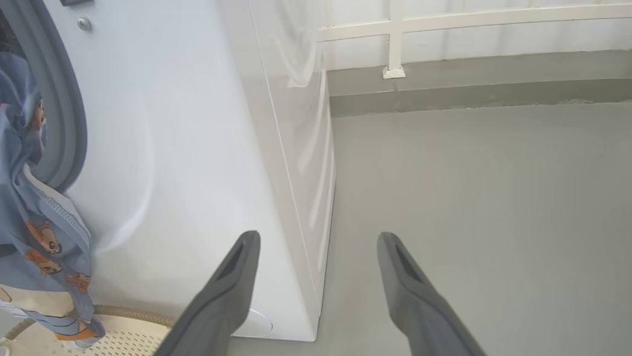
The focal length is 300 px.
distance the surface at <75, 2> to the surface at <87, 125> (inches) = 4
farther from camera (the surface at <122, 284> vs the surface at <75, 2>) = surface at <122, 284>
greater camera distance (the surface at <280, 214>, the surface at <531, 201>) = surface at <531, 201>
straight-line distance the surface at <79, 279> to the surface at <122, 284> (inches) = 2
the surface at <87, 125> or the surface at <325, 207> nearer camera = surface at <87, 125>
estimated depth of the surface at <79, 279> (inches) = 14
